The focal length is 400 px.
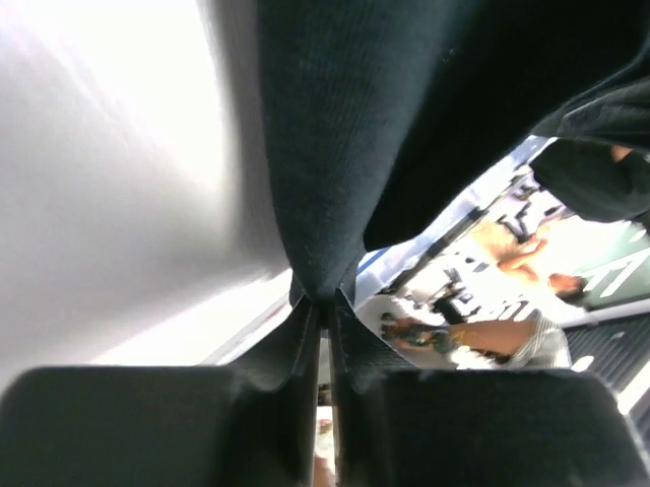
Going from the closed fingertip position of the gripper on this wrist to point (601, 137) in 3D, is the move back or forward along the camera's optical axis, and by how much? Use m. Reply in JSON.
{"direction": "forward", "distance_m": 0.054}

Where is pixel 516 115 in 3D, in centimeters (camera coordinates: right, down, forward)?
(5.2, -3.8, 10.4)

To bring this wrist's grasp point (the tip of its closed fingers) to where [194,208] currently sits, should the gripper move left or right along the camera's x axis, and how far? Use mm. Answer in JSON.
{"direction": "left", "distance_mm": 27}

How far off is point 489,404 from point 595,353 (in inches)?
194.70

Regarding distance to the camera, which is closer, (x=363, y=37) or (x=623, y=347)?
(x=363, y=37)

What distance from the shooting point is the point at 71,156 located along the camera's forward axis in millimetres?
57

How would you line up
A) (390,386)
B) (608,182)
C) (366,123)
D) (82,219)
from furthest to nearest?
1. (608,182)
2. (366,123)
3. (82,219)
4. (390,386)

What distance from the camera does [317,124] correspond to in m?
0.086

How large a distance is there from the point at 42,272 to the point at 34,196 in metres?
0.020

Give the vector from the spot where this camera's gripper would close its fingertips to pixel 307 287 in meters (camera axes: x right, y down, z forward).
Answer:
(-0.003, -0.006, -0.018)

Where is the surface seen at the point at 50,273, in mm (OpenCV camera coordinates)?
(-50, 3, 73)

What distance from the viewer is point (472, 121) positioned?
111 millimetres

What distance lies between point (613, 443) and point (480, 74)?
0.317 ft

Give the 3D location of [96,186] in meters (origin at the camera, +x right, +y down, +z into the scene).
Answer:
(-0.037, -0.011, 0.064)

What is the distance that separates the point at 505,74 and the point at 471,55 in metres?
0.012

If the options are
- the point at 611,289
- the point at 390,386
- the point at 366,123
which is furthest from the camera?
the point at 611,289

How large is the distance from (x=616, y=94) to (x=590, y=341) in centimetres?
481.9

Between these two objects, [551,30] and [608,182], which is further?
[608,182]

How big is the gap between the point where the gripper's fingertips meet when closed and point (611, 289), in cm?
461.3

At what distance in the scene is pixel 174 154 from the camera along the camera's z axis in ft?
0.231

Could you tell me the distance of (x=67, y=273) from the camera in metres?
0.076

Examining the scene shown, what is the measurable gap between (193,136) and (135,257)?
0.033 metres

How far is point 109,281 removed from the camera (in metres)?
0.088

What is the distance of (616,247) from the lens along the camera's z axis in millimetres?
3591

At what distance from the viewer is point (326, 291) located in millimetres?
135

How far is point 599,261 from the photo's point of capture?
3.698m
